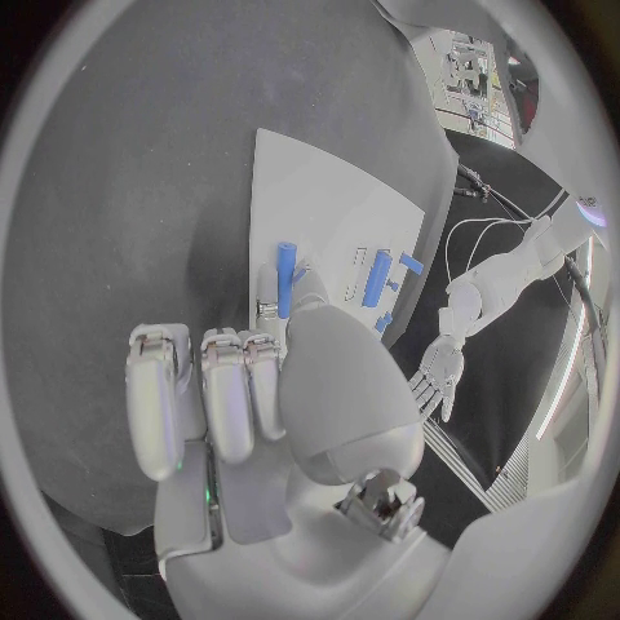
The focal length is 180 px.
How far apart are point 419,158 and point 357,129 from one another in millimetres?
191

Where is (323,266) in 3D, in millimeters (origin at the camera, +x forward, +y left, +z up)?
(169, -19, 33)

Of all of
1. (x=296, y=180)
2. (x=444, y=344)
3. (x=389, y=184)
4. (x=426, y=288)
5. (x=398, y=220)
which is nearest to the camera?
(x=296, y=180)

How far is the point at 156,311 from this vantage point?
9.0 centimetres

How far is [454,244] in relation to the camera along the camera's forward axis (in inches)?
25.84

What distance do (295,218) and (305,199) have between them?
15 mm

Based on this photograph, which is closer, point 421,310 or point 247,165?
point 247,165

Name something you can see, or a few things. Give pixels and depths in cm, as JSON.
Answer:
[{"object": "small blue peg", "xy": [284, 275], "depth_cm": 13.0}]

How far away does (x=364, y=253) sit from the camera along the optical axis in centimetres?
20.2

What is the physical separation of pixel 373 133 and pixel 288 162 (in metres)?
0.113

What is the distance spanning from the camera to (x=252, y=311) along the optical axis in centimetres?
14.0

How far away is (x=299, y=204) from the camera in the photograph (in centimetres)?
12.6

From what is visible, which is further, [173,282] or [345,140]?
[345,140]

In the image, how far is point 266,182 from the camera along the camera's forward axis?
0.102m

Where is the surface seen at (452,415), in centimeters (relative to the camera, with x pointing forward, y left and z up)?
(77.6, -92.3, -53.1)

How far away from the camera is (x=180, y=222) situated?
8.1 cm

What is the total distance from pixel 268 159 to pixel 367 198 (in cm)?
12.5

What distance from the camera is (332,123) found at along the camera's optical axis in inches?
4.36
